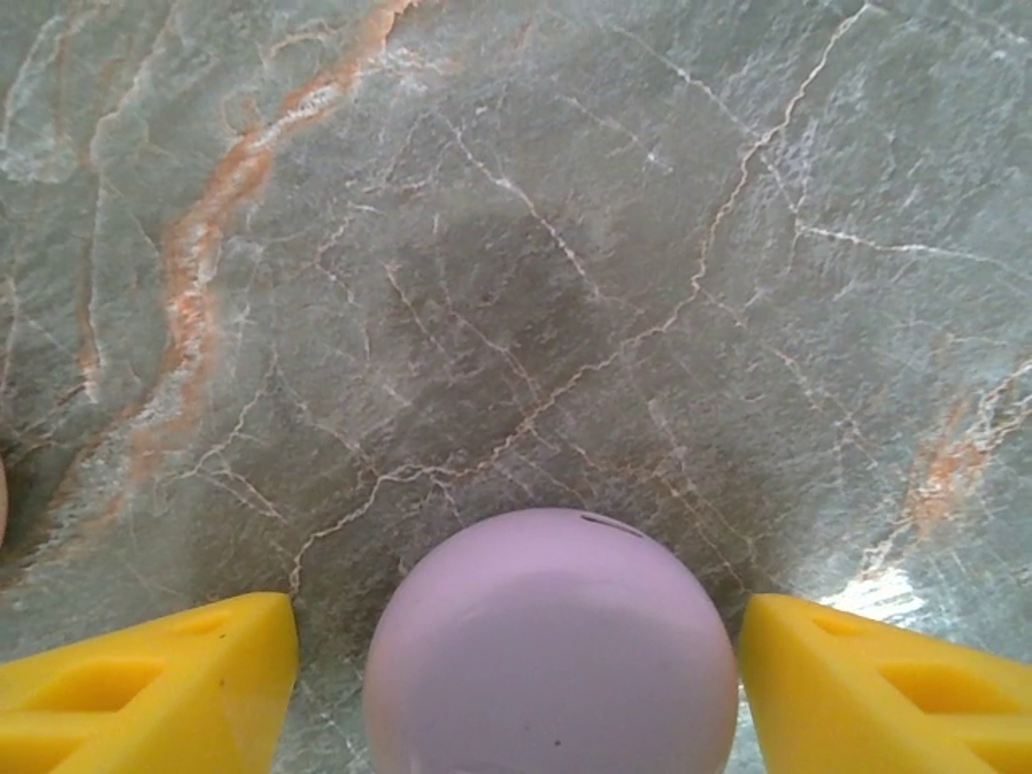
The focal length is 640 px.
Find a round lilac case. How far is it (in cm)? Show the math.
Location: (550, 644)
Edge pixels: (373, 641), (728, 641)
Size in the image = 728 - 373 = 355 px
True size ~ 4.4 cm
Depth = focal length * true size / size in the image = 640 * 4.4 / 355 = 7.9 cm
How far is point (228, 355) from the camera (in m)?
0.089
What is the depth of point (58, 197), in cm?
8.5
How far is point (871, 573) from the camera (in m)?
0.097
